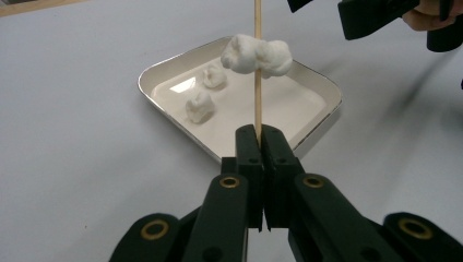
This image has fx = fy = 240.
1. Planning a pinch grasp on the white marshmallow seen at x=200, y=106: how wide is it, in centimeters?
~2.4 cm.
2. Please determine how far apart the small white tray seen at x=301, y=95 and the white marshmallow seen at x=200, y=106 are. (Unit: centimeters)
~11.1 cm.
